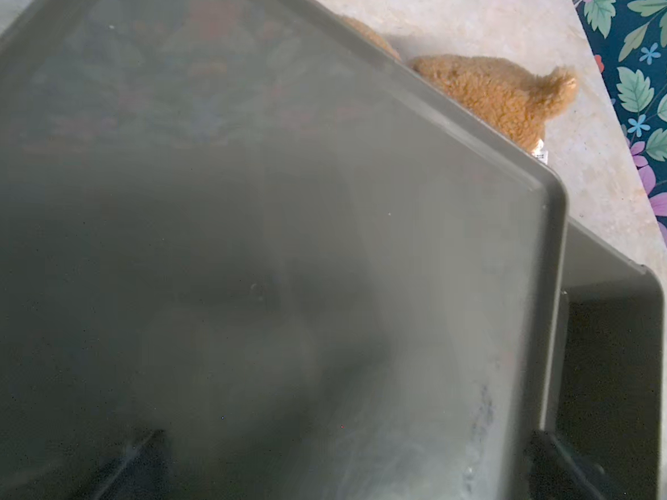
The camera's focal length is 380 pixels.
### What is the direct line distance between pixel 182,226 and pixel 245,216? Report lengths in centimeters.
about 1.8 centimeters

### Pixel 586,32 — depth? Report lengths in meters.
about 0.644 meters

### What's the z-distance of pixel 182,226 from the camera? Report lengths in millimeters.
about 112 millimeters

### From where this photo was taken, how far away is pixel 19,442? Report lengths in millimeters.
about 89 millimeters

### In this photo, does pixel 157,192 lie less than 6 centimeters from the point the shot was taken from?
no

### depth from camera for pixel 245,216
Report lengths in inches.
about 4.7 inches

